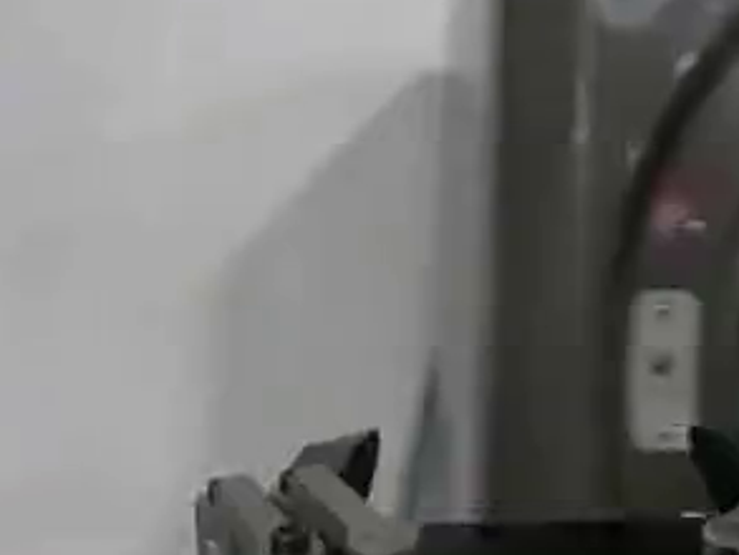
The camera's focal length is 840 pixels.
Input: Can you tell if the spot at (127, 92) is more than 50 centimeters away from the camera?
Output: Yes.
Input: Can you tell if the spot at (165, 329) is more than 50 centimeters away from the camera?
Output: Yes.
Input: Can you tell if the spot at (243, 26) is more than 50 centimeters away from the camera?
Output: Yes.
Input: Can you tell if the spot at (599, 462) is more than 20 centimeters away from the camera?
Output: Yes.
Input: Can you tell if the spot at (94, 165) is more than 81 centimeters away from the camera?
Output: Yes.
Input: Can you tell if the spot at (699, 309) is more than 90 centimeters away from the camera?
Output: No.
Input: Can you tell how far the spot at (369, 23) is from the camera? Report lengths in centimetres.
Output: 117.1 centimeters.
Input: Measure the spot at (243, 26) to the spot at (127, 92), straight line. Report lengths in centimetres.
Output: 17.7 centimeters.
